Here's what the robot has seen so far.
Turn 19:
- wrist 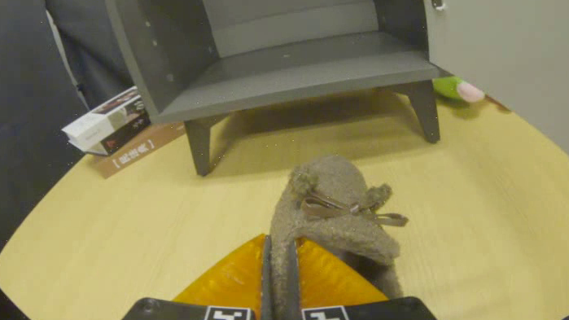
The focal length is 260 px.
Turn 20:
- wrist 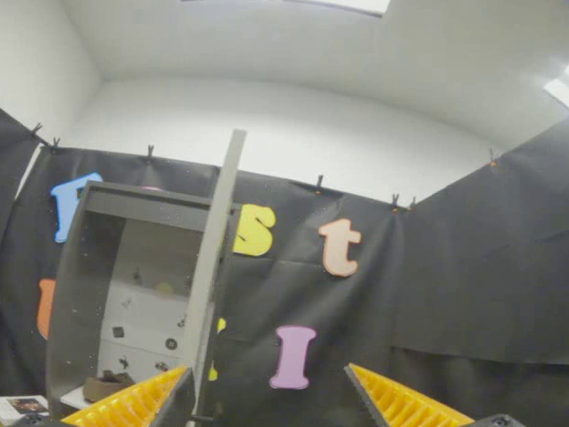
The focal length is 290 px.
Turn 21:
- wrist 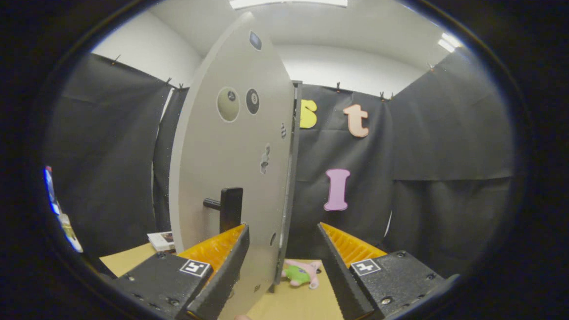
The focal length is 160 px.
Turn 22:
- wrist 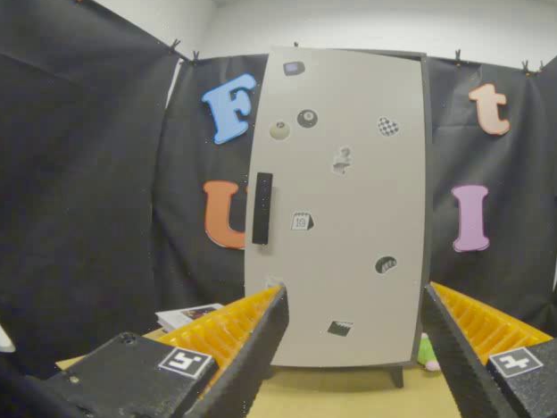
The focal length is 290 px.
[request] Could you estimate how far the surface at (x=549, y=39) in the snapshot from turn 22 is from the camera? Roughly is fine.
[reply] I'd estimate 93 centimetres.
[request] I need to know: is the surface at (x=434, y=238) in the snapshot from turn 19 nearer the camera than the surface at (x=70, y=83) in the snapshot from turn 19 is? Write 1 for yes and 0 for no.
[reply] 1
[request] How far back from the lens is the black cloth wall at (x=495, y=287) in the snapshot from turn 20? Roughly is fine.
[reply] 69 centimetres.
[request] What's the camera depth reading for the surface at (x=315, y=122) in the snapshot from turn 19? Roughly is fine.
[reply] It's roughly 42 centimetres from the lens.
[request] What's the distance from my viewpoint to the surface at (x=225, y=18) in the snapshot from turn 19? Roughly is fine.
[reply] It's about 40 centimetres away.
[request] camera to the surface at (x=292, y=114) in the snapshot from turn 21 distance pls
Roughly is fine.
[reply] Looks like 47 centimetres.
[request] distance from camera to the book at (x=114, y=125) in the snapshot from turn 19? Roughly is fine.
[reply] It's about 45 centimetres away.
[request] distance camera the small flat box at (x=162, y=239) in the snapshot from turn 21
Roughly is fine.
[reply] About 57 centimetres from the camera.
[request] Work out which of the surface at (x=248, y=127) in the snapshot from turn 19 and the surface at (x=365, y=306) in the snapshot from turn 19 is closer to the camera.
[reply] The surface at (x=365, y=306) in the snapshot from turn 19 is in front.
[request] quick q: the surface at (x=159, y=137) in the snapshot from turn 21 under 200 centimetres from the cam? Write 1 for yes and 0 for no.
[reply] 1
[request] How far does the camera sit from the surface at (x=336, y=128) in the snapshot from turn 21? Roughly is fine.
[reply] Approximately 99 centimetres.
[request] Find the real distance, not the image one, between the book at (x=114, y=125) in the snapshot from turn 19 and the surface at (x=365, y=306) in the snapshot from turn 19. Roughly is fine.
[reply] I get 55 centimetres.
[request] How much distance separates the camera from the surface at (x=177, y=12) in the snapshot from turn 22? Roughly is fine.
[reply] Its depth is about 149 centimetres.
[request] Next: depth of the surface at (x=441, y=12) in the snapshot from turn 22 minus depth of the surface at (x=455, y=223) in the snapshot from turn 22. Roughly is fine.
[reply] About 26 centimetres further away.
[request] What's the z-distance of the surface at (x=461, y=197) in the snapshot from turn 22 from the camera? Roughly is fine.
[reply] About 97 centimetres.
